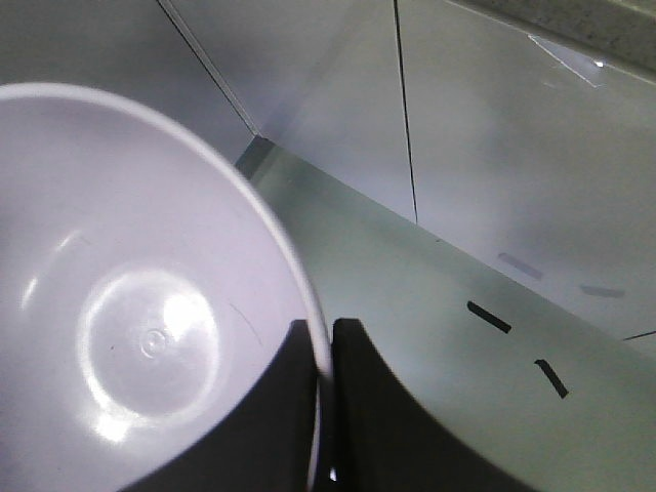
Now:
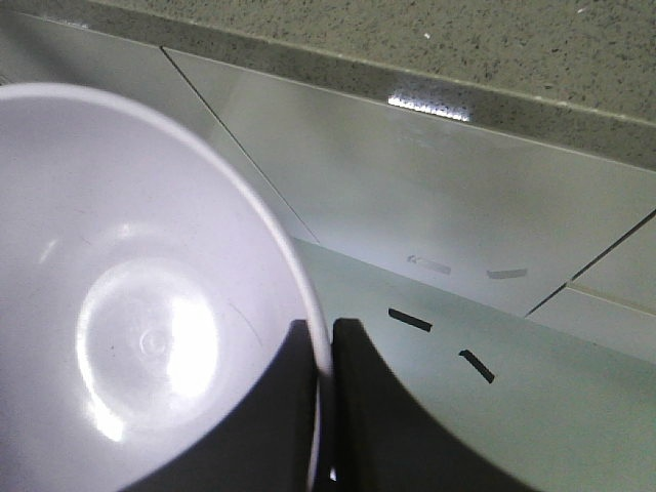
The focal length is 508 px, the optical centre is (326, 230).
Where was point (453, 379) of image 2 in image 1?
[524, 386]
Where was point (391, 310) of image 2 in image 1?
[470, 303]
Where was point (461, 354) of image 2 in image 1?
[537, 362]
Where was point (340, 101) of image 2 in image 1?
[595, 70]
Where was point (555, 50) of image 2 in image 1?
out of view
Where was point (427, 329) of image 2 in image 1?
[506, 330]
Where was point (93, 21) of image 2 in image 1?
out of view
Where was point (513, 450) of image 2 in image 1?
[573, 470]
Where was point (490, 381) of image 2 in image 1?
[562, 397]
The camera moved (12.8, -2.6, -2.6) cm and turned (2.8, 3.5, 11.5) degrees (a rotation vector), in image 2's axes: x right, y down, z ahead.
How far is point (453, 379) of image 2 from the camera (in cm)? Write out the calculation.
Same point in image 1: (524, 386)
Lens distortion: small
With the camera's turn undone = (524, 386) rotated by (-2.8, -3.5, -11.5) degrees = (521, 370)
Shift in x = 521 - 453 = 68 px
Pixels from centre = 521 - 326 = 195 px
Depth = (focal length × move right - pixels from centre × move ahead) / shift = (508 × 12.8 - 195 × (-2.6)) / 68 = (6502.4 - (-507)) / 68 = 7009.4 / 68 = 103.1 cm
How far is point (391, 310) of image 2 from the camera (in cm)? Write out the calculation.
Same point in image 1: (470, 303)
Lens distortion: small
With the camera's turn undone = (470, 303) rotated by (-2.8, -3.5, -11.5) degrees = (452, 300)
Shift in x = 452 - 391 = 61 px
Pixels from centre = 452 - 326 = 126 px
Depth = (focal length × move right - pixels from centre × move ahead) / shift = (508 × 12.8 - 126 × (-2.6)) / 61 = (6502.4 - (-327.6)) / 61 = 6830 / 61 = 112.0 cm
